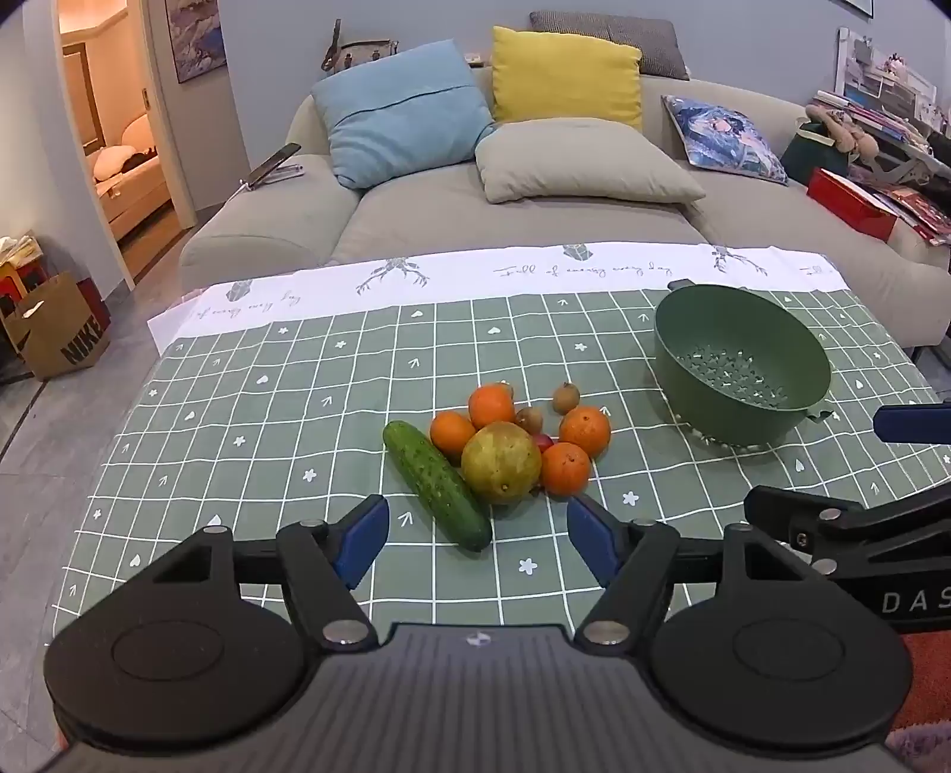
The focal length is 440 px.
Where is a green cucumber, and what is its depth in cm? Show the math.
Position in the image: (431, 476)
Endpoints: (419, 497), (456, 471)
Apparent size = sqrt((456 - 419)^2 + (497 - 471)^2) = 45 px
Actual size ≈ 3.6 cm
Depth = focal length * actual size / apparent size = 440 * 3.6 / 45 = 35.2 cm
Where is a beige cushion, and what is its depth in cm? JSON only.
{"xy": [546, 157], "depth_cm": 78.7}
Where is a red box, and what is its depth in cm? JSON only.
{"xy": [833, 191], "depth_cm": 81.3}
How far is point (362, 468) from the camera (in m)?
0.392
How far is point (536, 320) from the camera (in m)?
0.539
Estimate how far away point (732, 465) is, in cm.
36.3
